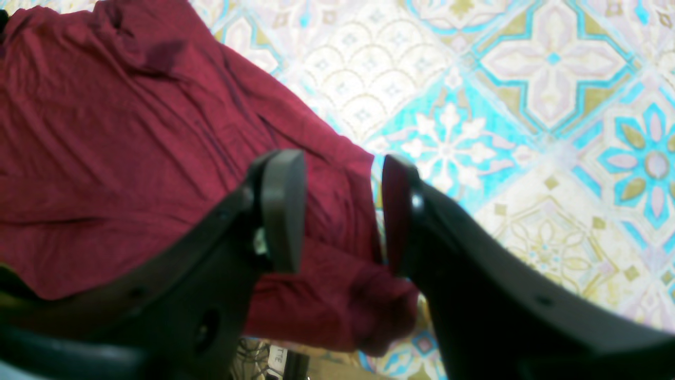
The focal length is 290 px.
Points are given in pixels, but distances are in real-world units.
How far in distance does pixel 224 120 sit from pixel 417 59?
16.0 cm

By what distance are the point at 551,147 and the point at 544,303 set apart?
6.79 inches

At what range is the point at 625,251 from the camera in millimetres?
167

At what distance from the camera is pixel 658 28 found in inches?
7.03

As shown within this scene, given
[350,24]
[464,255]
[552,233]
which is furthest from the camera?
[350,24]

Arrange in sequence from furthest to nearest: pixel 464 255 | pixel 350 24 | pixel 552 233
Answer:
pixel 350 24, pixel 552 233, pixel 464 255

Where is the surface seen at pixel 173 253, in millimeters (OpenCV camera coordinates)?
(-39, 15, 69)

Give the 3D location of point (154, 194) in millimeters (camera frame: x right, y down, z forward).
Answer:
(-158, 3, 249)

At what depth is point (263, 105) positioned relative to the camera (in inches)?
9.21

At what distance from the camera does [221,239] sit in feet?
0.242

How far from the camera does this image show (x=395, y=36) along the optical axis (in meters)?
0.220

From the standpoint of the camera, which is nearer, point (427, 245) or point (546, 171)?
point (427, 245)

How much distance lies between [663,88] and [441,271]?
0.215 m

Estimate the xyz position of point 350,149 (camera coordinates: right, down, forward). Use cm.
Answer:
(1.0, -3.0, 21.4)

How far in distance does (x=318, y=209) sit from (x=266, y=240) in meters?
0.123

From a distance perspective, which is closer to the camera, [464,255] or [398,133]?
[464,255]

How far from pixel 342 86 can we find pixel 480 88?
0.323 ft

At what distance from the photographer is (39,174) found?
284mm

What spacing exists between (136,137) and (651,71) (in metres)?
0.390

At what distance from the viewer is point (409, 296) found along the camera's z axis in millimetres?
177

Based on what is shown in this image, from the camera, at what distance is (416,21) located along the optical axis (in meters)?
0.218

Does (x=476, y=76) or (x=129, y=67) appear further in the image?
(x=129, y=67)

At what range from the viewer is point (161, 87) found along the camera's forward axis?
25.9 centimetres
